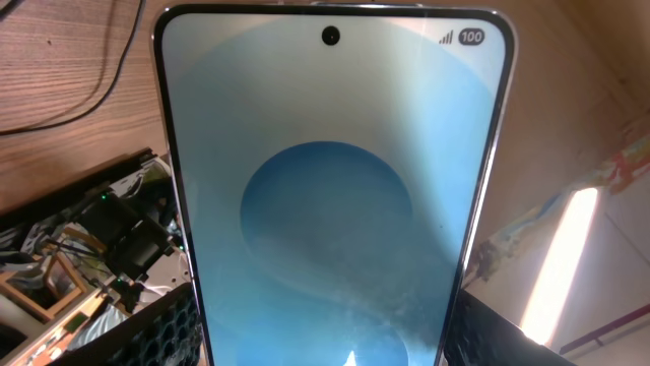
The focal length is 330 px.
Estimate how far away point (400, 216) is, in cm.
7.7
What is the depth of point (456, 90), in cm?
6.6
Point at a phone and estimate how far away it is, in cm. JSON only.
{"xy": [332, 102], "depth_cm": 6.7}
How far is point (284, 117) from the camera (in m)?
0.069
